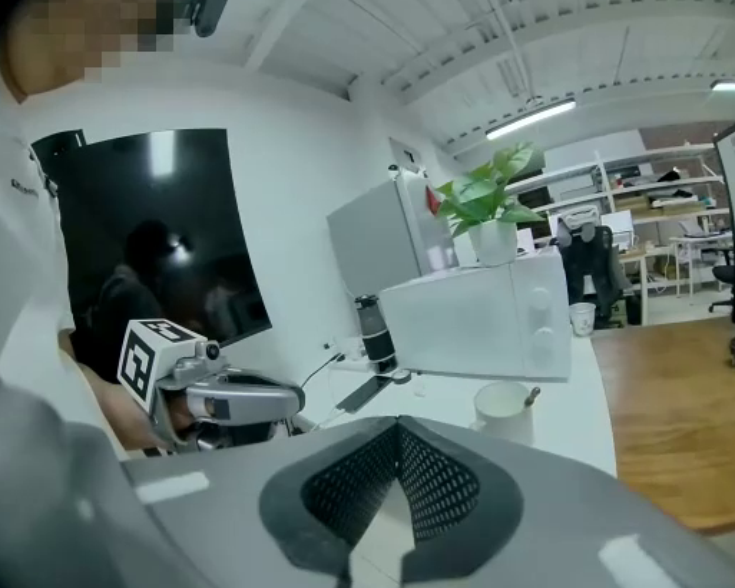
(1) which of the point at (205, 241) and the point at (497, 132) does the camera see from farther away
Solution: The point at (497, 132).
(2) which of the point at (328, 228) and the point at (516, 221) does the camera see from farther away
Solution: The point at (328, 228).
(3) which of the point at (320, 128) and the point at (281, 251) does the camera see from farther away
Solution: The point at (320, 128).
